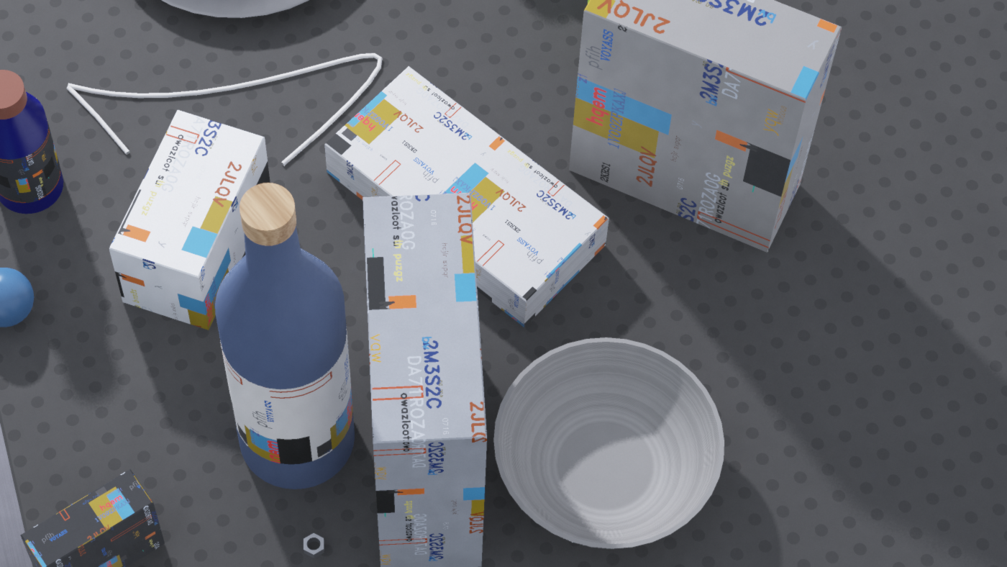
> How long would a straight line from the nut at (312,539) to the box at (188,219) be?
0.7 feet
> Tell me the distance between the bottle at (285,349) and point (494,175).
1.0 feet
> Say the depth of the bottle at (285,349).
4.4 feet
